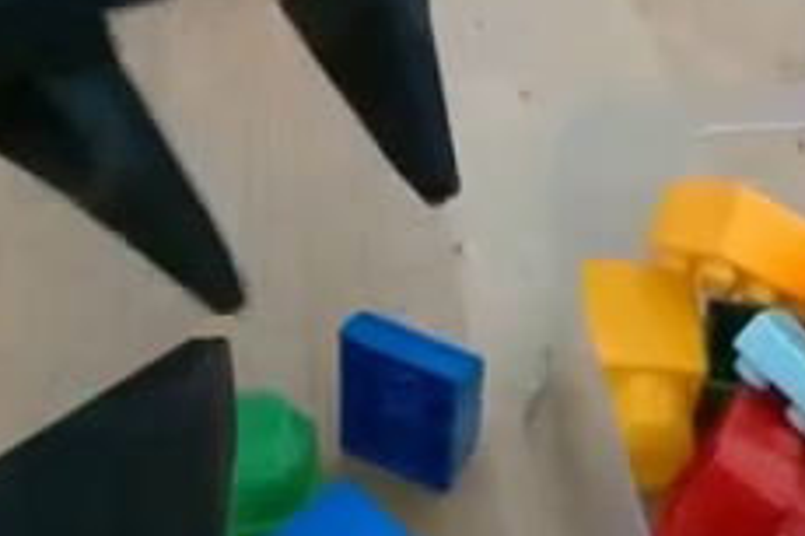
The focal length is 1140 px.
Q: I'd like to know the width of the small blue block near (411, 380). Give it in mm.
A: About 38 mm.
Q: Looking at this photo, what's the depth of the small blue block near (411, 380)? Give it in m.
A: About 0.272 m.
